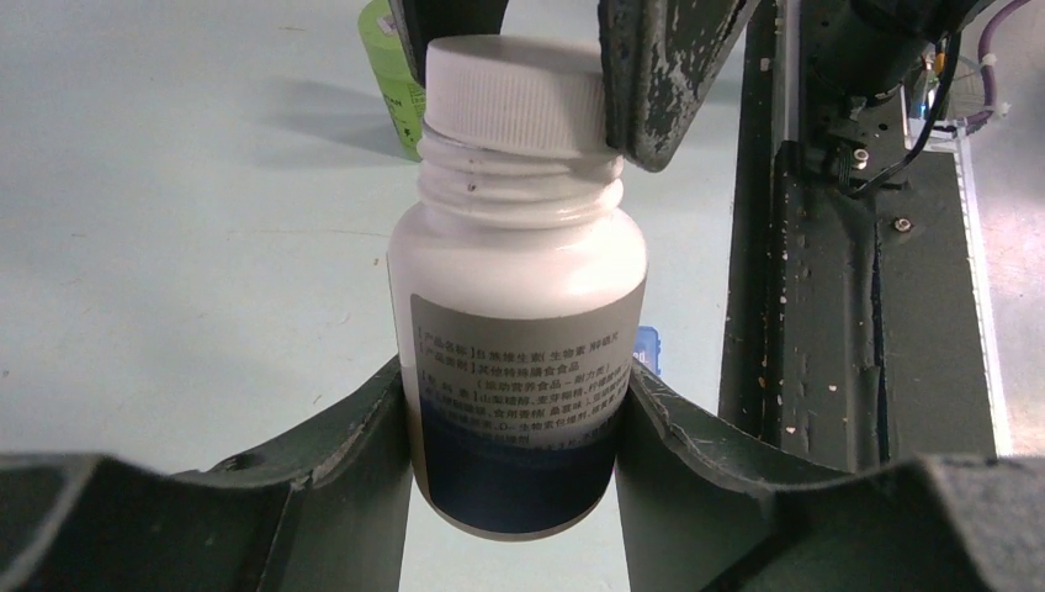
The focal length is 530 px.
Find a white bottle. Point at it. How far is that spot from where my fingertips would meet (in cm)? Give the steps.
Where the fingertips would meet: pixel (520, 365), depth: about 14.9 cm
White bottle: pixel (516, 249), depth: about 8.5 cm
Ahead = object depth - fingertip depth = 8.5 - 14.9 = -6.4 cm
Right of the fingertips: about 0.0 cm
Down from the fingertips: about -2.7 cm
Total distance = sqrt(ahead^2 + right^2 + down^2) = sqrt((-6.4)^2 + 0.0^2 + (-2.7)^2) = 6.9 cm
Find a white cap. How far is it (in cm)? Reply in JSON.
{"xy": [513, 86], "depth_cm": 7.4}
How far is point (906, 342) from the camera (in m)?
0.324
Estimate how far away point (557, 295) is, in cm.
8.6
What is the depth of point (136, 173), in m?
0.408
